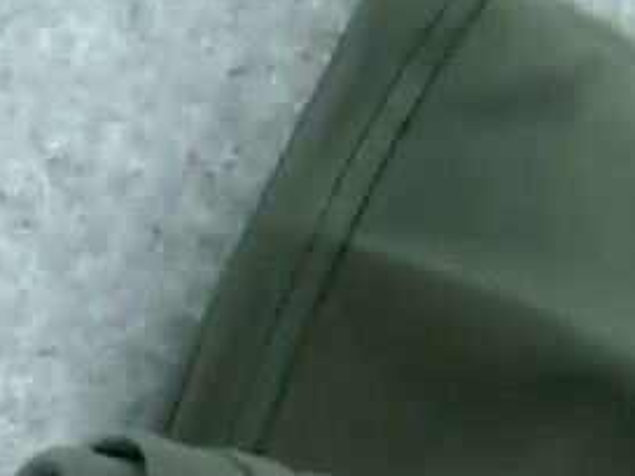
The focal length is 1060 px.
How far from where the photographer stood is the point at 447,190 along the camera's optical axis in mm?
183

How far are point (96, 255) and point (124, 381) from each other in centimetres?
2.4

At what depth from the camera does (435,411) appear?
182mm

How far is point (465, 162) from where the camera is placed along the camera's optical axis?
18.4 cm

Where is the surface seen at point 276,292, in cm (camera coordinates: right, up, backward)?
(-0.7, -0.9, -18.0)

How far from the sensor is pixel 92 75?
190 mm

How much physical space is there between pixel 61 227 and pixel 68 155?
1.3 centimetres

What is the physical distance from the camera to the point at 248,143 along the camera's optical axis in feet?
0.644

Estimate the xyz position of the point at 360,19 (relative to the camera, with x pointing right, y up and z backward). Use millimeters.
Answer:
(7, 37, -192)

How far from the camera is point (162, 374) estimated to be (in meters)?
0.194

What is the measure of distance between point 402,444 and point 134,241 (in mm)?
60

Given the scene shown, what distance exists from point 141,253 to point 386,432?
54mm

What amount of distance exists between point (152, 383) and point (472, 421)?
0.188ft

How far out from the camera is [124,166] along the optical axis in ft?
0.629

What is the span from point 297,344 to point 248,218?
0.094 feet

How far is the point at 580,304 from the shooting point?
182 mm

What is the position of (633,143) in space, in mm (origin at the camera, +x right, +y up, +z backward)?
(50, 15, -187)

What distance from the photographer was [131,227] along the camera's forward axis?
19.3 cm
